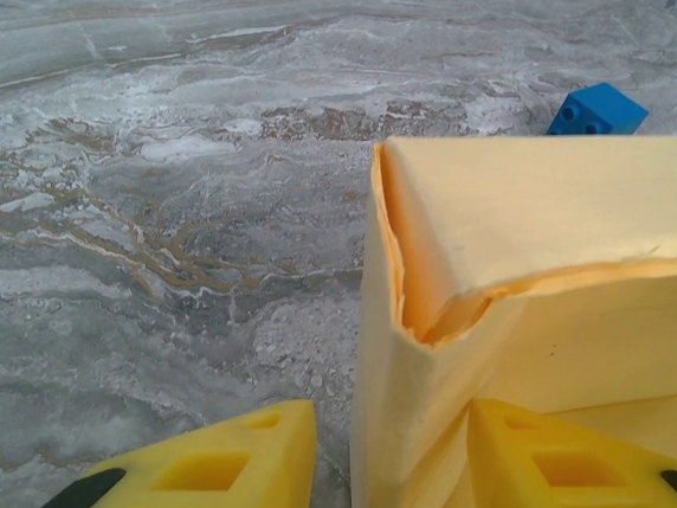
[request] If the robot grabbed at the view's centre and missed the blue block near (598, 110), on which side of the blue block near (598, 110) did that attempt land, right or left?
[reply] left
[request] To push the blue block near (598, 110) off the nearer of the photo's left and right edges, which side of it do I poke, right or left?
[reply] left
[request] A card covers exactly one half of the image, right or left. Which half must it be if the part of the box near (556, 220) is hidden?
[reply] right
